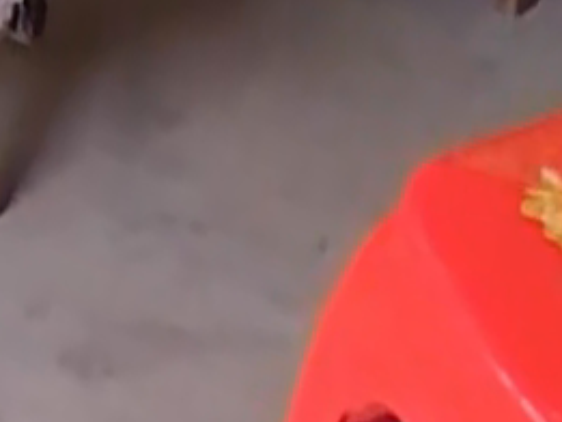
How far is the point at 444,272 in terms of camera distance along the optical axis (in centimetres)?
93.2

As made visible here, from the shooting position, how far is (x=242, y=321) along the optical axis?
139.7cm

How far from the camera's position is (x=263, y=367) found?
135.4 centimetres

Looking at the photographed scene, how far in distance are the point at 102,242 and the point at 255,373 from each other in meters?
0.294

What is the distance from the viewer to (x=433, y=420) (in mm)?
910

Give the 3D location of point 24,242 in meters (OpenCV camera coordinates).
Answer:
(-0.233, 0.029, 1.427)

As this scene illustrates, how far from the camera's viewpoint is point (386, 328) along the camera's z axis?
0.949 meters

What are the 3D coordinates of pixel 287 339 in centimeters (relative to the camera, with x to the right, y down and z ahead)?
(0.5, 11.0, 136.0)

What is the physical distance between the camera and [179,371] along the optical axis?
4.602 ft

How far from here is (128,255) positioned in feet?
5.061

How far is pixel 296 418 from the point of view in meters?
1.041

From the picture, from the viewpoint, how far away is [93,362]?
135.4cm

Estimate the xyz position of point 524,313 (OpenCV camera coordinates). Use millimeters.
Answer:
(135, 57, 899)
